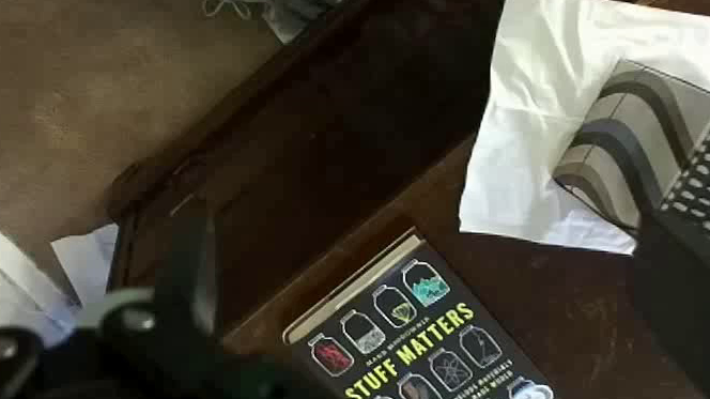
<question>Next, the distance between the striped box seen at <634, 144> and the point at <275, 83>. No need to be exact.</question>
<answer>0.78 m</answer>
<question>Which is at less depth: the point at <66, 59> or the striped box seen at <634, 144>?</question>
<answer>The striped box seen at <634, 144> is nearer the lens.</answer>
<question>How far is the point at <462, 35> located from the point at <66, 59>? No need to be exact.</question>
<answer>They're about 0.75 m apart.</answer>
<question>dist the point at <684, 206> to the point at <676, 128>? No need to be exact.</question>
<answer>About 0.06 m, straight-line.</answer>
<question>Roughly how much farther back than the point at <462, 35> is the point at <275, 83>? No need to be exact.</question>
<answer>The point at <275, 83> sits 0.39 m further back.</answer>
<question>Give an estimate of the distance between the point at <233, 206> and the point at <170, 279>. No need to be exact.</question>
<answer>approx 0.86 m</answer>
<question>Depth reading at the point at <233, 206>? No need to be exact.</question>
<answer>0.98 m or so.</answer>
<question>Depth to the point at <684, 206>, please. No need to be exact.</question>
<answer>The camera is 0.54 m from the point at <684, 206>.</answer>
